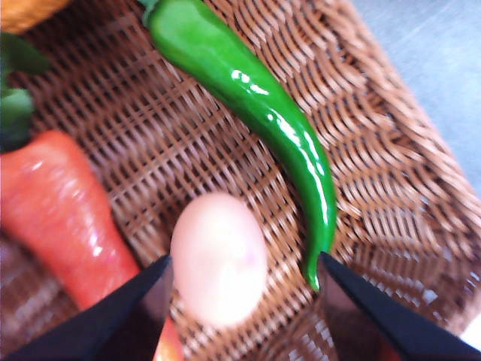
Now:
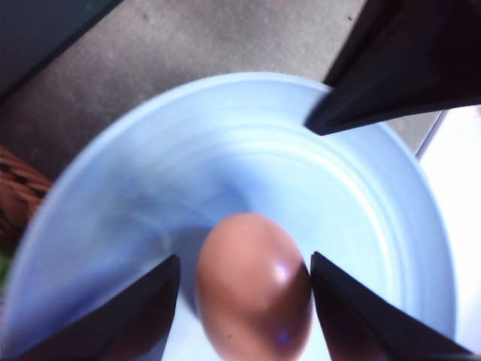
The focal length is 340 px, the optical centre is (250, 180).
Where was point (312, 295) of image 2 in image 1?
on the gripper
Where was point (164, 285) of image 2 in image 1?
on the gripper
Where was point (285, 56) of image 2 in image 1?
out of view
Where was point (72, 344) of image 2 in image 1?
on the gripper
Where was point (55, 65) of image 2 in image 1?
out of view
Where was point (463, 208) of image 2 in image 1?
out of view
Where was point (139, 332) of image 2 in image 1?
on the gripper
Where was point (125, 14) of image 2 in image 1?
out of view
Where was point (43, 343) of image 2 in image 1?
on the gripper
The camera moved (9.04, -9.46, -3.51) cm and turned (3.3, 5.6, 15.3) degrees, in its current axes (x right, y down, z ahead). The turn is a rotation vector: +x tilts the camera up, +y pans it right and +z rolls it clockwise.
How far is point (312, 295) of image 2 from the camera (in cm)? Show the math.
In image 1: it moves with the camera, so can't triangulate
Estimated depth ≈ 12.1 cm
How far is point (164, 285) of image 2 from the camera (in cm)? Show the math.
In image 1: it moves with the camera, so can't triangulate
Estimated depth ≈ 10.3 cm
